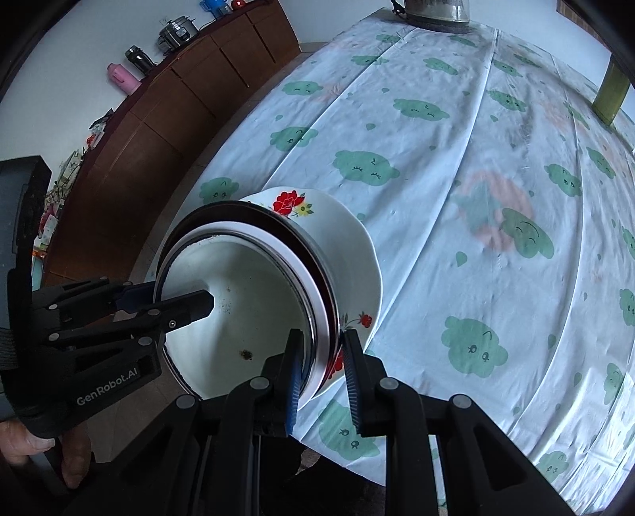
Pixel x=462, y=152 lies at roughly 0.21 metres from the camera.
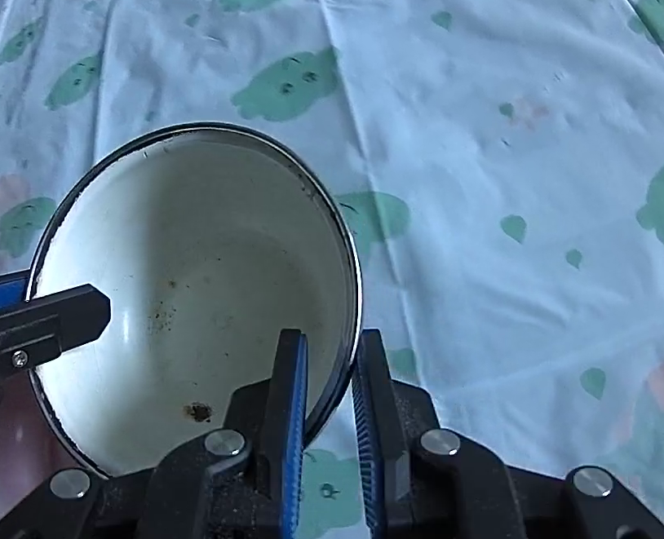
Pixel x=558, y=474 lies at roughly 0.18 metres from the camera.
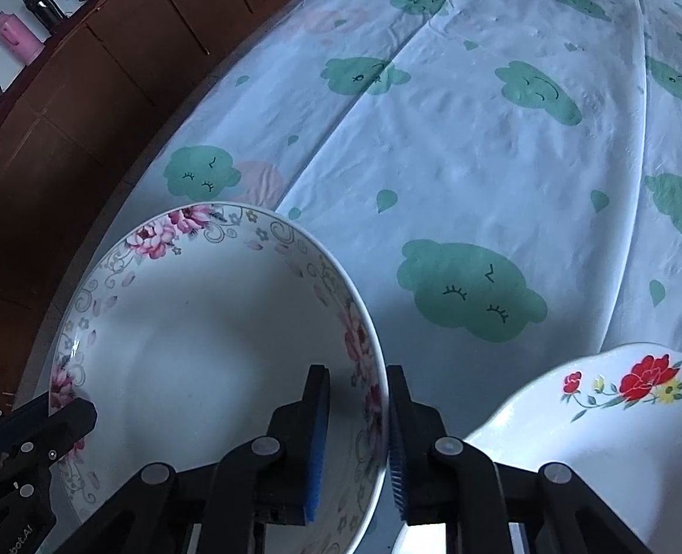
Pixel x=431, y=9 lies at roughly 0.24 metres from the camera.
